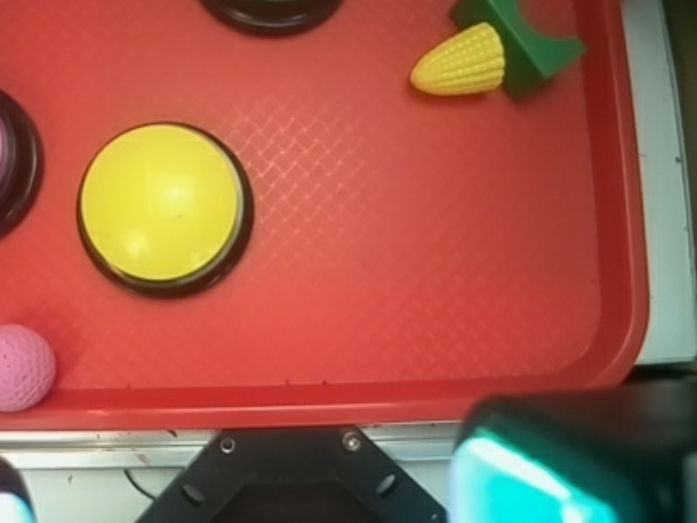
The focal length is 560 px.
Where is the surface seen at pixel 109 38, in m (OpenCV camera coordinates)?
(-0.126, -0.121, 0.286)

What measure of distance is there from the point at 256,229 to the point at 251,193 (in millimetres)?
19

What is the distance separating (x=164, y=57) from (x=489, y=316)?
0.22 metres

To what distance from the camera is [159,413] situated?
10.27 inches

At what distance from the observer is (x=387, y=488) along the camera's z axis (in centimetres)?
27.0

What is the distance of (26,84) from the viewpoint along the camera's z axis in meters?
0.28

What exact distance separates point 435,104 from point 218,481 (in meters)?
0.22

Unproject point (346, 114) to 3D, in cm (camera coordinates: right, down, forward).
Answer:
(0.0, -7.8, 30.5)

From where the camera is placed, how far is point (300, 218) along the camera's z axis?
29.5cm

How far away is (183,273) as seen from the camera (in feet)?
0.83

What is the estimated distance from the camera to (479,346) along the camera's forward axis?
1.000 feet

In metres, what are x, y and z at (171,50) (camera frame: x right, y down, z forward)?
(-0.093, -0.114, 0.291)

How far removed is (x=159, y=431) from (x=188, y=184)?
127 millimetres

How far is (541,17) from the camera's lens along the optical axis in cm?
33.2

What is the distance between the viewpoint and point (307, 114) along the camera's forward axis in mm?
301

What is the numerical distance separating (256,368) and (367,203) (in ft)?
0.34

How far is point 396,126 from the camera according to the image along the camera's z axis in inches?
12.18

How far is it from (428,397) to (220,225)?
0.13 meters
